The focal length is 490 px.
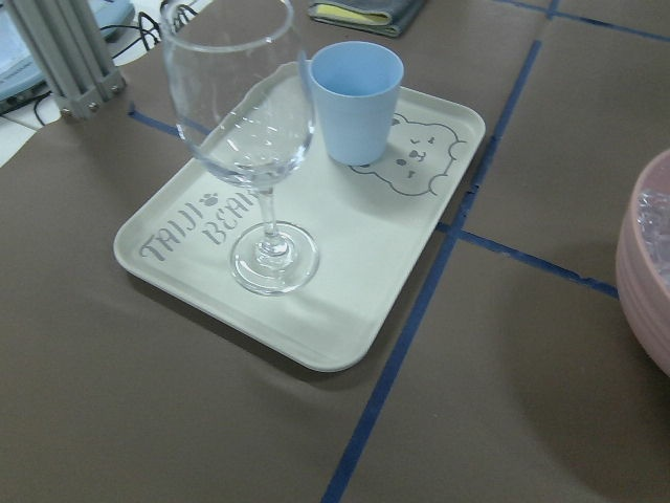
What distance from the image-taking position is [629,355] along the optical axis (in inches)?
13.40

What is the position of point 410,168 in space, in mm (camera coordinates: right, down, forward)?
(69, -79, 449)

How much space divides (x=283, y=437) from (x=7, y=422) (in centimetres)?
18.1

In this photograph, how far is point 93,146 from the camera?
47.1 cm

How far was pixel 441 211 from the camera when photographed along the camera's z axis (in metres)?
0.402

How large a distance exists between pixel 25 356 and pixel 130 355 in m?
0.074

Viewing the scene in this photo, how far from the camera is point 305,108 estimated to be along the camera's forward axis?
0.267 meters

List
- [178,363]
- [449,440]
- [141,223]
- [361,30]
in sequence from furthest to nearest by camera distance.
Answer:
[361,30] → [141,223] → [178,363] → [449,440]

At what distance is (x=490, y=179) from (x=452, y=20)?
274mm

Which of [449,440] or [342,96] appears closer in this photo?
[449,440]

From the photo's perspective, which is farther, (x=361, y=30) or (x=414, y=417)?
(x=361, y=30)

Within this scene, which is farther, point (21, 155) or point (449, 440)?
point (21, 155)

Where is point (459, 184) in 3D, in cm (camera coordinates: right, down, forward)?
(11.1, -6.2, 43.9)

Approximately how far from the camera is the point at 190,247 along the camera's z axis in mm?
396

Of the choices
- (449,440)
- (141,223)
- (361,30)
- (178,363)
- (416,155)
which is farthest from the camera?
(361,30)

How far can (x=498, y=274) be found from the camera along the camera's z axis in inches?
15.02

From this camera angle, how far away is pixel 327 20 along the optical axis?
60.2 cm

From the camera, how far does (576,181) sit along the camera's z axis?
0.440 meters

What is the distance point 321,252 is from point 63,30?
310 mm

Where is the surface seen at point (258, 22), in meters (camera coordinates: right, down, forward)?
(-0.040, -0.119, 0.251)

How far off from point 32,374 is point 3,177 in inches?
8.41

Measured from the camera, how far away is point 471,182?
1.443ft

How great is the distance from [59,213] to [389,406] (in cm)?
32.3
